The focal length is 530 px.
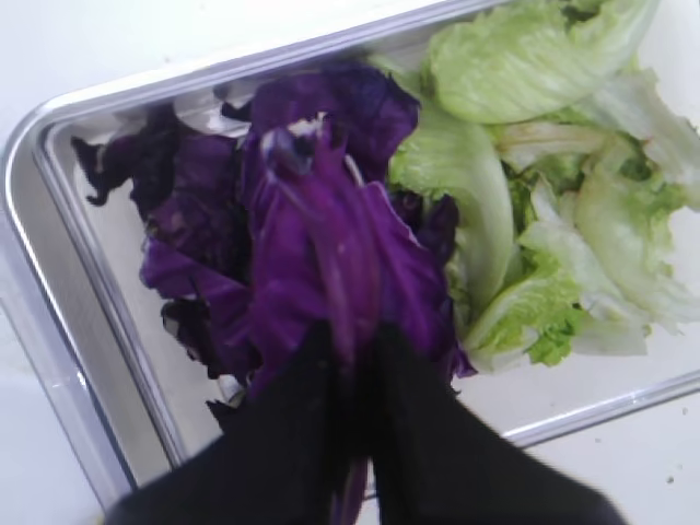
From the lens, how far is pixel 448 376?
17.7 centimetres

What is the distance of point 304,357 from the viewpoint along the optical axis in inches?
3.85

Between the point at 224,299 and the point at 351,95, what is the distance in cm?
7.4

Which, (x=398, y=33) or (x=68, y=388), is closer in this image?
(x=398, y=33)

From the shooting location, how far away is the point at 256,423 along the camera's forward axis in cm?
7.6

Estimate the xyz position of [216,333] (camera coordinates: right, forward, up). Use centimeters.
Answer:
(-4.4, 17.2, -3.1)

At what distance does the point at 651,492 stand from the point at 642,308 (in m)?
0.108

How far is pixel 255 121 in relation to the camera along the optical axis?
0.522 ft

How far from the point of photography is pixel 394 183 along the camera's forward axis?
16.5cm

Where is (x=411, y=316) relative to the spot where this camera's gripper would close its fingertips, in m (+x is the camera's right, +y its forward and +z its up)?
(0.018, 0.047, 0.003)

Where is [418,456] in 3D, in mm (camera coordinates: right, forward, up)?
(8, 66, -27)

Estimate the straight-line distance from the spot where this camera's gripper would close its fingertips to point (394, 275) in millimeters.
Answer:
50

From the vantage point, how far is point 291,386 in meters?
0.087

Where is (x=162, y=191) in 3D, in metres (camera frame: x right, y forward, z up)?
(-0.056, 0.160, 0.014)

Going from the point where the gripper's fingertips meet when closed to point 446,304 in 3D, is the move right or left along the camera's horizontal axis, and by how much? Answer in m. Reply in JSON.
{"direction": "right", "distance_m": 0.029}

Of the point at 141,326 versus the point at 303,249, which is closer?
the point at 303,249

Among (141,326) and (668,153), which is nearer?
(668,153)

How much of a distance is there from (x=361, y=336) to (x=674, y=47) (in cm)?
16.7

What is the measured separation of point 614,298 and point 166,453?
0.572 ft

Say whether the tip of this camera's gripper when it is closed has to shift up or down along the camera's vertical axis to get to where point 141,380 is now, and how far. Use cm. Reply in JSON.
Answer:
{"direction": "down", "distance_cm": 2.5}

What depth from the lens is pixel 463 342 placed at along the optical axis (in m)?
0.186

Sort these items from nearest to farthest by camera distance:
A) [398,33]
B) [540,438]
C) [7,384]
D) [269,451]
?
[269,451]
[398,33]
[7,384]
[540,438]

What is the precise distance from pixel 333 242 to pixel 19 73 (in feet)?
0.431

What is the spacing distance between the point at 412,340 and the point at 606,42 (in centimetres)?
10.7

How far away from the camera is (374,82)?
0.157m

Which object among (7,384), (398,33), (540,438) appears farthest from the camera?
(540,438)

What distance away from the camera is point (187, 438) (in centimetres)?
20.8
